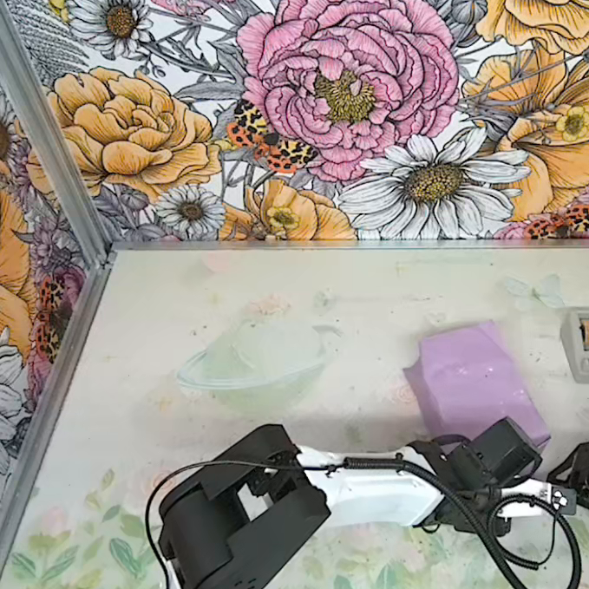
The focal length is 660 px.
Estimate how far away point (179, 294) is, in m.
1.18
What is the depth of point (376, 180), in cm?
117.9
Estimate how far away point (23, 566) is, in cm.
86.2
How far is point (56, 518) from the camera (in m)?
0.91
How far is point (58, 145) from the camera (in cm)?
109.3
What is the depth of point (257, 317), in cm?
113.7
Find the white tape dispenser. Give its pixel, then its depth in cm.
(580, 332), 106.1 cm
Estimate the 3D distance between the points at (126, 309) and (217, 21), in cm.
50.9
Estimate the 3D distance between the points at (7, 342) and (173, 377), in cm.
24.5
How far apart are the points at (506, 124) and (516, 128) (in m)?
0.02
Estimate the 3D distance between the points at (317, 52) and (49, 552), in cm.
79.9
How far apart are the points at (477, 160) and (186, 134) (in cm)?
49.6
